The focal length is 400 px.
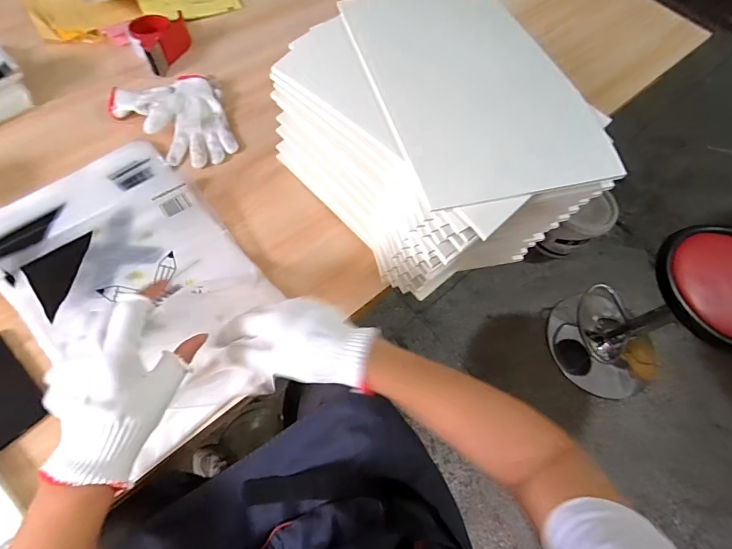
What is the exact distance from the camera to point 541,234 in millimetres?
675

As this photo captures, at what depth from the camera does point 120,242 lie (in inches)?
24.50

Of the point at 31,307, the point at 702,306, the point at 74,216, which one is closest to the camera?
the point at 31,307

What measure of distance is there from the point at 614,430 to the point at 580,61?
4.030 ft

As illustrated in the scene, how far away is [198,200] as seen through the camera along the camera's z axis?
0.66m

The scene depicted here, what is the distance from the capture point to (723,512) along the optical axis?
138.2 centimetres

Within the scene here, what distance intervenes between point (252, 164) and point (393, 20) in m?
0.33

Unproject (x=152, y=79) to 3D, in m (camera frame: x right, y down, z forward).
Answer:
(-0.430, -0.391, 0.786)

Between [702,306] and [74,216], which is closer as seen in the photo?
[74,216]

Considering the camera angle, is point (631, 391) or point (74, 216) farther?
point (631, 391)

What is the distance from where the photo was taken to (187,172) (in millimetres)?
696

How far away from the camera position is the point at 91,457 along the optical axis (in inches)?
11.36

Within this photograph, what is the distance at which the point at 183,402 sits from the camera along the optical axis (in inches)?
19.56

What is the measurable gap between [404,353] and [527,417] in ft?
0.39

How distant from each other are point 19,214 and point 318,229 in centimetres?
47.5

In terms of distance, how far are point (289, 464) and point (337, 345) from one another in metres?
0.32

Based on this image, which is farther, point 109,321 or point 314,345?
point 314,345

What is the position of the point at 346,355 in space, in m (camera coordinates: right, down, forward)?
(-0.019, 0.074, 0.364)

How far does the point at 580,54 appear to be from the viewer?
1057mm

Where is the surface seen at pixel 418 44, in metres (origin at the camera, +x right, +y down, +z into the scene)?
(0.081, -0.366, 0.641)

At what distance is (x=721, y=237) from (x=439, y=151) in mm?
886

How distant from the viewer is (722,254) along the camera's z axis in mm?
1095

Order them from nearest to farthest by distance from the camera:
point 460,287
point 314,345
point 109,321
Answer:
1. point 109,321
2. point 314,345
3. point 460,287
